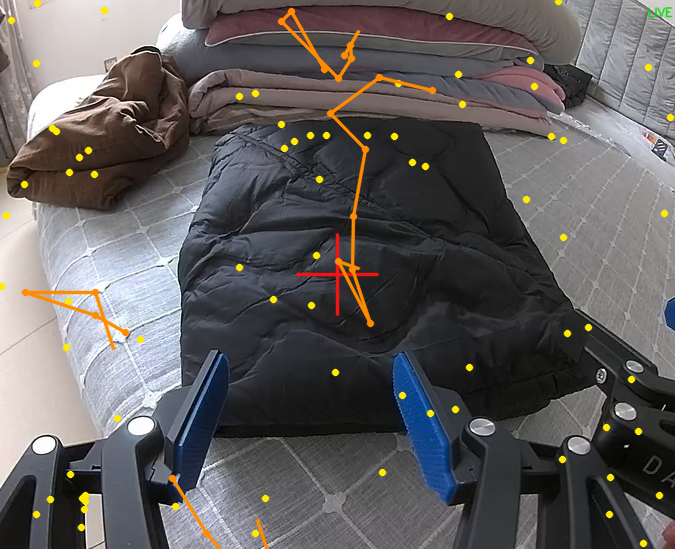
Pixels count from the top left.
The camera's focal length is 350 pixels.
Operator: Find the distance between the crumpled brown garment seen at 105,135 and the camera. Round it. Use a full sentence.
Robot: In camera coordinates, the crumpled brown garment seen at 105,135 has a depth of 36 cm.
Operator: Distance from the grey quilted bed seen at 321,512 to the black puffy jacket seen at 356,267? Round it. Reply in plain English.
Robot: Straight-line distance, the black puffy jacket seen at 356,267 to the grey quilted bed seen at 321,512: 17 cm.
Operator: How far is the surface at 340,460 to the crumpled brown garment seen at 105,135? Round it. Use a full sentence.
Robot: The 3D distance between the surface at 340,460 and the crumpled brown garment seen at 105,135 comes to 45 cm.
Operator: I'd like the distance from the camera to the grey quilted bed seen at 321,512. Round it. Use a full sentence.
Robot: Looking through the camera, the grey quilted bed seen at 321,512 is about 20 cm away.
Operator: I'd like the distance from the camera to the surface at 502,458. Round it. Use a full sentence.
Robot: The surface at 502,458 appears at a camera distance of 7 cm.
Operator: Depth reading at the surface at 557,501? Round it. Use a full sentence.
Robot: Relative to the camera, the surface at 557,501 sits at a depth of 6 cm.
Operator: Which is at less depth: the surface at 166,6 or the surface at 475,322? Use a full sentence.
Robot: For the surface at 166,6 versus the surface at 475,322, closer to the camera is the surface at 475,322.
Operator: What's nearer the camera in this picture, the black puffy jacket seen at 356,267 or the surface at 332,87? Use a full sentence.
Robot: In this photo, of the black puffy jacket seen at 356,267 and the surface at 332,87, the one closer to the camera is the black puffy jacket seen at 356,267.
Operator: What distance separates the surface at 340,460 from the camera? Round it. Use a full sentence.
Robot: From the viewpoint of this photo, the surface at 340,460 is 23 cm away.
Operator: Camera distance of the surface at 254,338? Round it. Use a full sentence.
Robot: The z-distance from the camera to the surface at 254,338 is 20 cm.
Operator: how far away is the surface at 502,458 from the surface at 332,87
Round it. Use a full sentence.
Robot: The actual distance between the surface at 332,87 and the surface at 502,458 is close to 63 cm.
